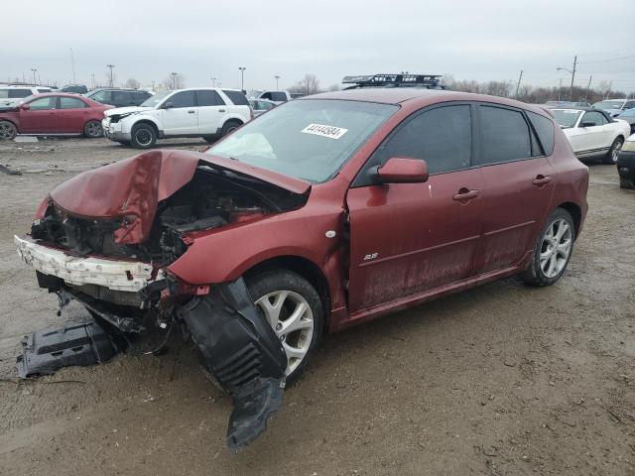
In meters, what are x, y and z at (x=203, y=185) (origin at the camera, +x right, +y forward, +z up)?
(-0.73, 3.31, 0.34)

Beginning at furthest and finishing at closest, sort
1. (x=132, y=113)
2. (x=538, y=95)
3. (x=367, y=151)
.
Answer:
(x=538, y=95) → (x=132, y=113) → (x=367, y=151)

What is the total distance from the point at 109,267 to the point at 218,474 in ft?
3.91

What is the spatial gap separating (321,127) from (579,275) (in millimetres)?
3324

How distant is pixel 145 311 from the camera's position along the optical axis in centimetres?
300

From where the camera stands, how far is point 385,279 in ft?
11.1

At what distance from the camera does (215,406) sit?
9.57ft

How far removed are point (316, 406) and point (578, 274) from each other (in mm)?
3645

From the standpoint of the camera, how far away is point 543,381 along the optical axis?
326 cm

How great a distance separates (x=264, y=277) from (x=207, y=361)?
0.55 meters

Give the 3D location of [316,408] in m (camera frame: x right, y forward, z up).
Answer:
(-0.01, 2.93, -0.97)

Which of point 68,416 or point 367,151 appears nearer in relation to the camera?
point 68,416

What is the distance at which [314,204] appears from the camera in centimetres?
304

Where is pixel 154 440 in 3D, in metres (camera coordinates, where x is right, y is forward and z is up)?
(-0.83, 2.61, -1.03)

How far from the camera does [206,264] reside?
2621mm

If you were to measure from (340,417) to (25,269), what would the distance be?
11.9 feet

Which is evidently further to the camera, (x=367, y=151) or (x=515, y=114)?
(x=515, y=114)

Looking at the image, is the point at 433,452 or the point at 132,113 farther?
the point at 132,113

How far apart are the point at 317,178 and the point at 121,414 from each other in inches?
69.4

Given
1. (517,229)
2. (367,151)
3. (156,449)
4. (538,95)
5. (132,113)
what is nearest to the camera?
(156,449)

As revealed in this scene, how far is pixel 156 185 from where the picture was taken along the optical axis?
2842mm

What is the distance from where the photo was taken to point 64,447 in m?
2.55

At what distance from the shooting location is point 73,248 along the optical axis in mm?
3059
